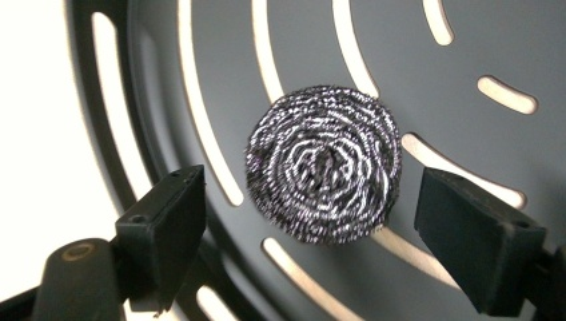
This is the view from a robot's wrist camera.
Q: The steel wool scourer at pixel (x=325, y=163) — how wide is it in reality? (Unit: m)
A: about 0.054 meters
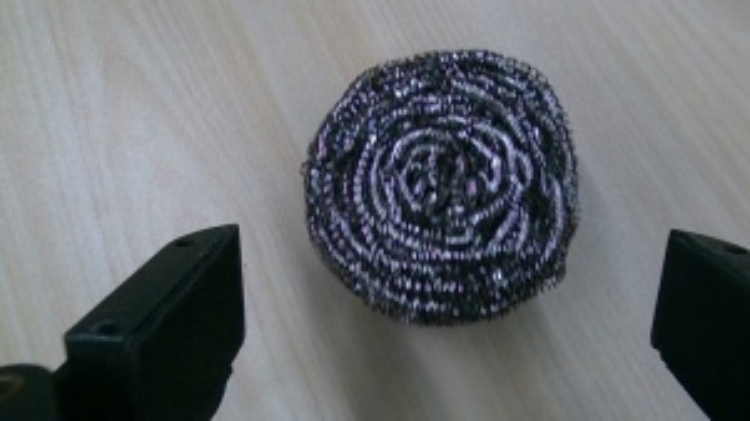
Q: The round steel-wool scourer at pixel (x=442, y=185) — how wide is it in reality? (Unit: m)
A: about 0.055 meters
